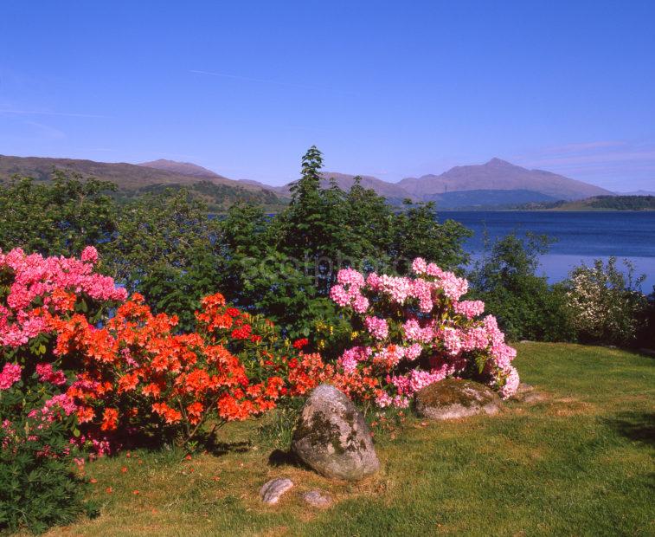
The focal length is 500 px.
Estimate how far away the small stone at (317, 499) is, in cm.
676.6
